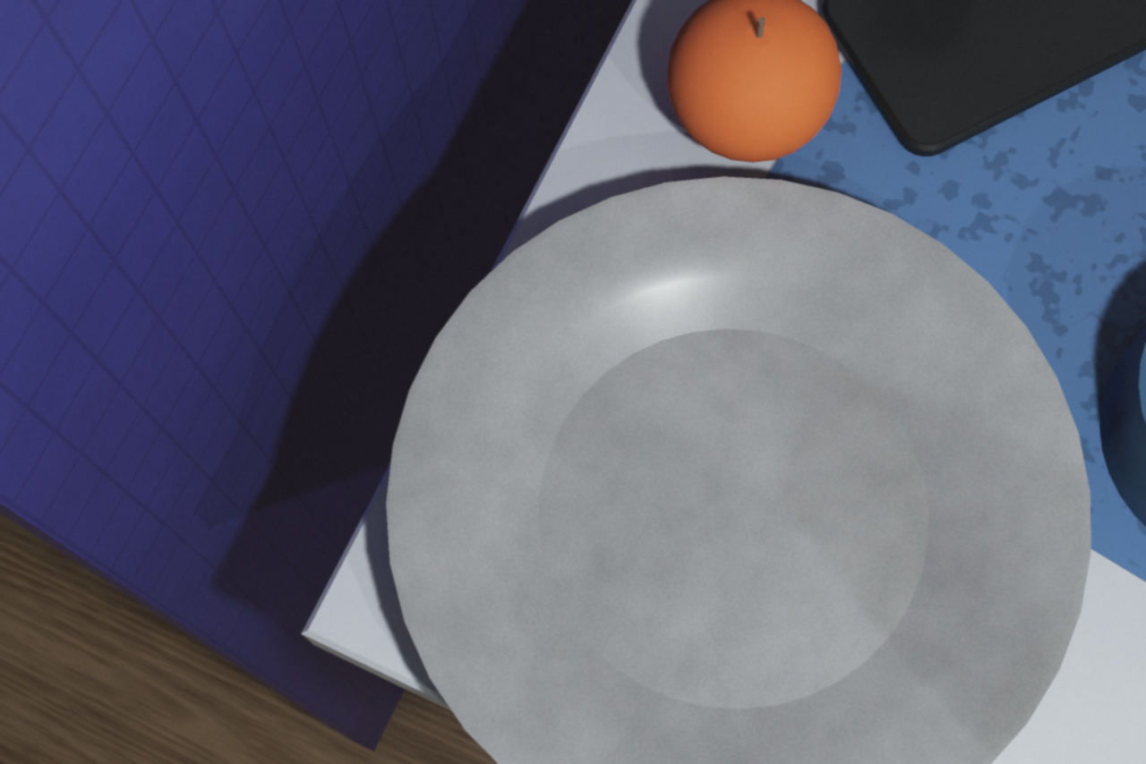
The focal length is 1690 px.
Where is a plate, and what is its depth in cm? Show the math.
Pixel: (738, 492)
Endpoints: (390, 470), (1085, 470)
Apparent size = 1085 - 390 = 695 px
Actual size: about 23.1 cm
Depth = focal length * actual size / apparent size = 1690 * 23.1 / 695 = 56.2 cm
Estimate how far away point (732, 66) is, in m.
0.576
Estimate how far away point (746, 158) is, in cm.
60.0
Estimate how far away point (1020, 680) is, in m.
0.542
